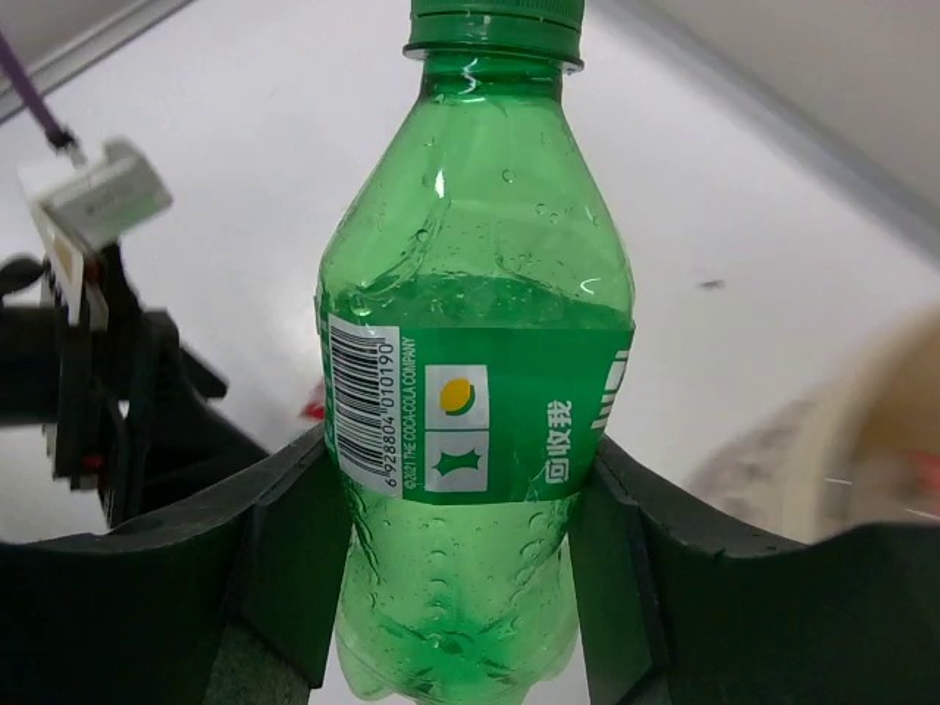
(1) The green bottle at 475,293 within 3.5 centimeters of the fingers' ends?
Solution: no
